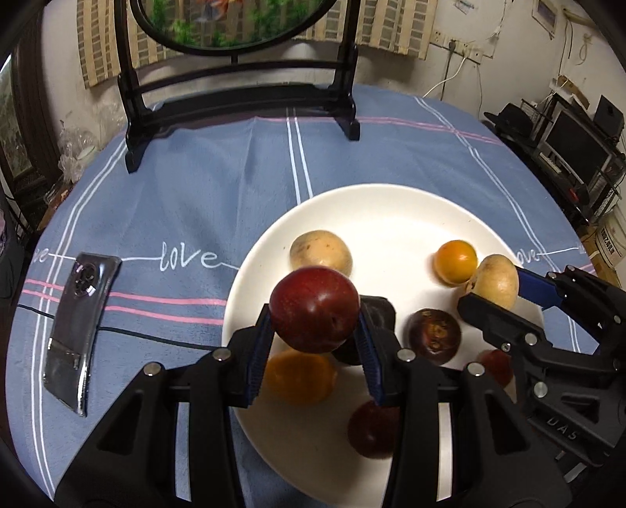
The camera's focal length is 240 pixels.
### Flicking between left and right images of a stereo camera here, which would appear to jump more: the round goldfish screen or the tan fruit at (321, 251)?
the tan fruit

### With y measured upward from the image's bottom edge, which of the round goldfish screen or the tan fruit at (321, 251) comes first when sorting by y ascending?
the tan fruit

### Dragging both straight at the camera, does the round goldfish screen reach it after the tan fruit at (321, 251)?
yes

